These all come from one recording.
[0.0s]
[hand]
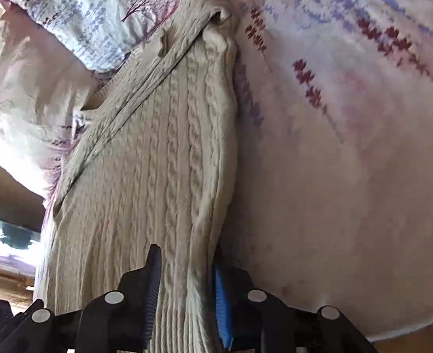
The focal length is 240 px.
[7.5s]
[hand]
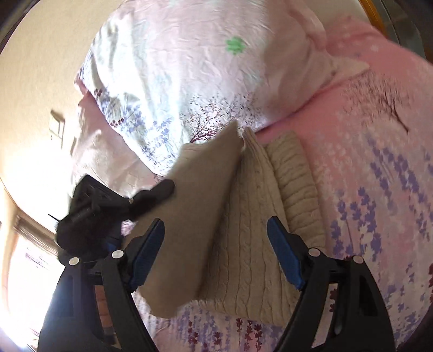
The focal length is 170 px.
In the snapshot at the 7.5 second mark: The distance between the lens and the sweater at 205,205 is 0.15 metres.
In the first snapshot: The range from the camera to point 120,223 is 0.21 metres.
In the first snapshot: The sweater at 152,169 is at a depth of 0.20 metres.
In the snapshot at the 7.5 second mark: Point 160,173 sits 0.36 metres from the camera.
